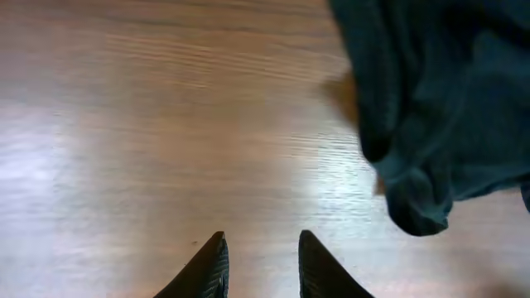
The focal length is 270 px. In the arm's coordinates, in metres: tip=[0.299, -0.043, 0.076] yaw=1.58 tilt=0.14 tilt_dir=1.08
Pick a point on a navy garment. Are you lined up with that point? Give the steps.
Navy garment: at (439, 50)
Going straight down, the gripper lands at: (247, 133)
Error right in the image ≈ 0.114 m
Error up in the image ≈ 0.050 m
Image right, in the arm's axes = (cos(yaw), sin(yaw)) = (cos(1.58), sin(1.58)) = (-0.009, 1.000)
Image up, in the arm's axes = (-sin(yaw), cos(yaw)) = (-1.000, -0.009)
Move = error right × image right + error up × image up = 0.114 × (-0.009, 1.000) + 0.050 × (-1.000, -0.009) = (-0.051, 0.114) m
New position = tip + move = (0.299, -0.043) + (-0.051, 0.114) = (0.248, 0.071) m
Distance to move = √((-0.051)² + 0.114²) = 0.125 m
Lined up (within 0.02 m)? 0.125 ≥ 0.02, so no
